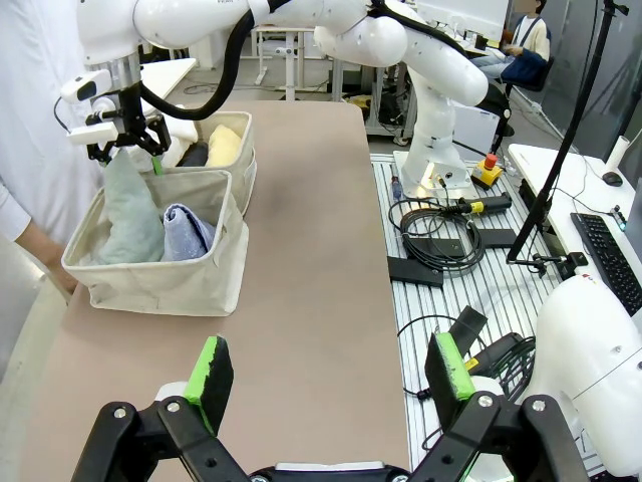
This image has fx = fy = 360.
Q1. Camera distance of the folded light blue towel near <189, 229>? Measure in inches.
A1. Depth: 18.4in.

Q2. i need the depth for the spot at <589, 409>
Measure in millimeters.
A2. About 275mm.

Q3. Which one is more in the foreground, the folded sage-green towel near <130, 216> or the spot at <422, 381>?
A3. Closer: the folded sage-green towel near <130, 216>

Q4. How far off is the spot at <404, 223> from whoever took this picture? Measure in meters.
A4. About 0.941m.

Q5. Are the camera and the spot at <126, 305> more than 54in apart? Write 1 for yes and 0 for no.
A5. 0

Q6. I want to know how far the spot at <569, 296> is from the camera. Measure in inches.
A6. I'd say 13.2in.

